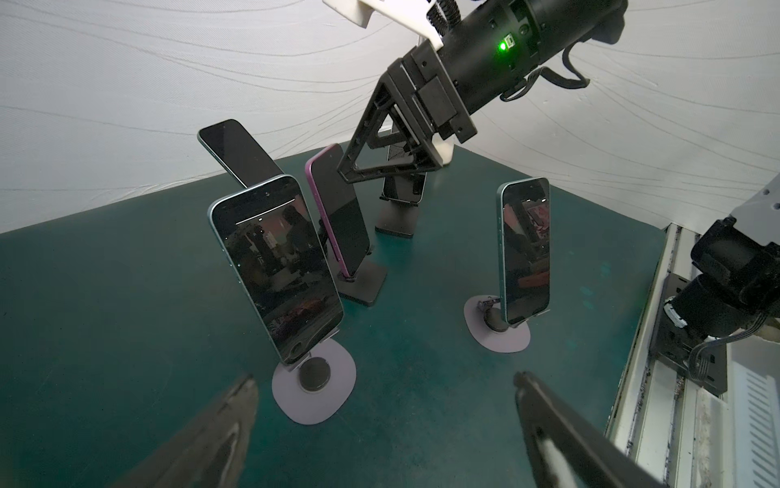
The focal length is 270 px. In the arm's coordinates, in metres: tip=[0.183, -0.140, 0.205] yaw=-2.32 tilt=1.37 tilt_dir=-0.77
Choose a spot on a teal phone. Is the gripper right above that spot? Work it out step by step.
Teal phone: at (274, 271)
Spot straight below the gripper: below the image
Offset right in the image ≈ -0.081 m
Offset up in the image ≈ 0.113 m
Image right, in the arm's axes = (cos(yaw), sin(yaw)) = (cos(-2.32), sin(-2.32)) = (-0.681, -0.732)
Image up, in the arm's axes = (-sin(yaw), cos(yaw)) = (0.732, -0.681)
Move = offset right × image right + offset up × image up = -0.081 × (-0.681, -0.732) + 0.113 × (0.732, -0.681) = (0.138, -0.018) m
Target = tip + move = (0.183, -0.140) + (0.138, -0.018) = (0.321, -0.158) m
Distance to move = √(0.138² + (-0.018)²) = 0.139 m
Lined up (within 0.02 m)? 0.139 ≥ 0.02, so no
